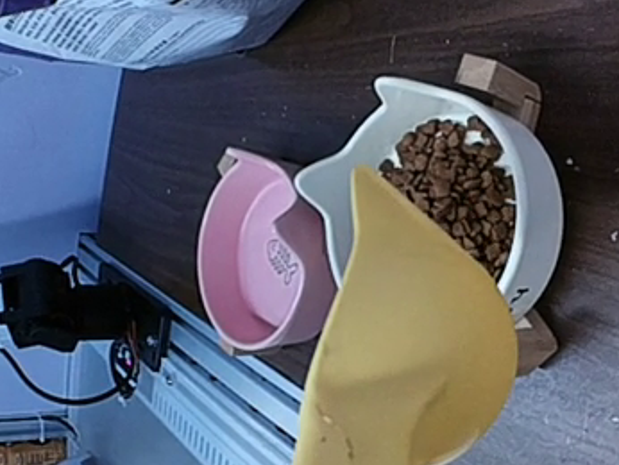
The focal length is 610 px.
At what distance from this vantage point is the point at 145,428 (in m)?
0.63

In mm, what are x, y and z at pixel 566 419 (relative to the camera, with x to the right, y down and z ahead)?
(126, 91, 271)

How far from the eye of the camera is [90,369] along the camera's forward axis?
0.77m

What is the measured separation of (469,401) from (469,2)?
0.923 feet

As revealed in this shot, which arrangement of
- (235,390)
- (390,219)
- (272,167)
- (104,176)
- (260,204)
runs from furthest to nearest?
1. (104,176)
2. (235,390)
3. (260,204)
4. (272,167)
5. (390,219)

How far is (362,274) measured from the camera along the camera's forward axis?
126 millimetres

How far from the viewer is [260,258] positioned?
1.432ft

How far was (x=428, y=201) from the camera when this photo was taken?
305mm

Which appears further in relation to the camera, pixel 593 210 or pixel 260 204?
pixel 260 204

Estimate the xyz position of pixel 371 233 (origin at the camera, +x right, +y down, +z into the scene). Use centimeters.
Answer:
(1.4, 0.0, 13.6)

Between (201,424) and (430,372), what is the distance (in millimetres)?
462

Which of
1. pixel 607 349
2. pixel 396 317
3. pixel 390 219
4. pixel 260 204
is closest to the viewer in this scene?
pixel 396 317

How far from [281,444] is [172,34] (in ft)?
0.99

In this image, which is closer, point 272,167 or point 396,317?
point 396,317

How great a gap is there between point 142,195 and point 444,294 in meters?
0.59

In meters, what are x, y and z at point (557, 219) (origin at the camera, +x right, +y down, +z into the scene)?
(0.113, -0.007, 0.263)

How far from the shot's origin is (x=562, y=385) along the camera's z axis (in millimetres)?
275

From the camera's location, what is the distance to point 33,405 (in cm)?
81.7

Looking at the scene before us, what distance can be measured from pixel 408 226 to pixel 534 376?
190 millimetres

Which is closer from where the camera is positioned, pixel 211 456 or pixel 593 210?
pixel 593 210

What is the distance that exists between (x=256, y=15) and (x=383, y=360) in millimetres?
317

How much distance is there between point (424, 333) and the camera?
0.12 meters

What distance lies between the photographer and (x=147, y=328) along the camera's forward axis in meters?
0.62
